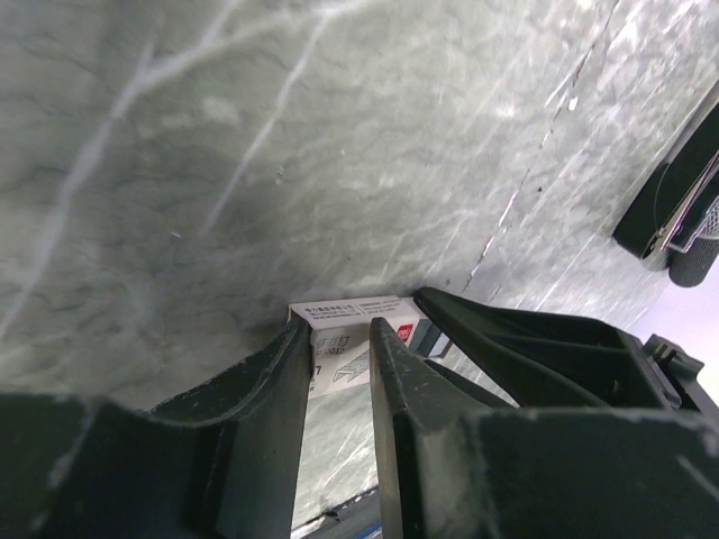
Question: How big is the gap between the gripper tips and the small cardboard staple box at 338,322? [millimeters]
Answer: 6 mm.

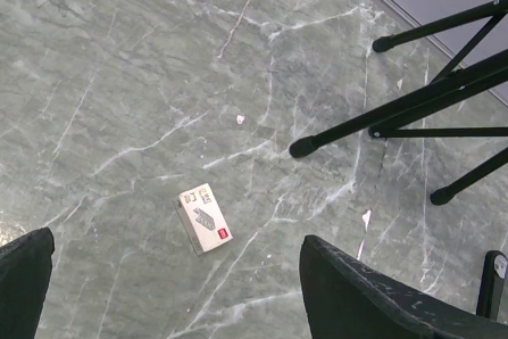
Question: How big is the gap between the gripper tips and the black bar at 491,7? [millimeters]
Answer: 369 mm.

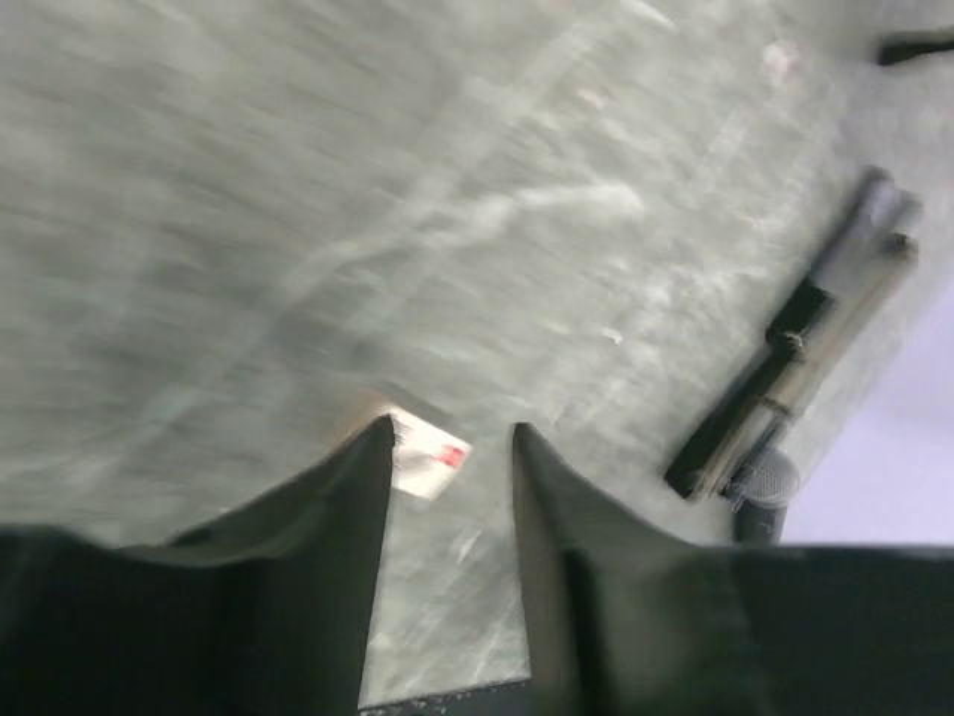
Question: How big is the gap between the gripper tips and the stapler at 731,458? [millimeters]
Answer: 353 mm.

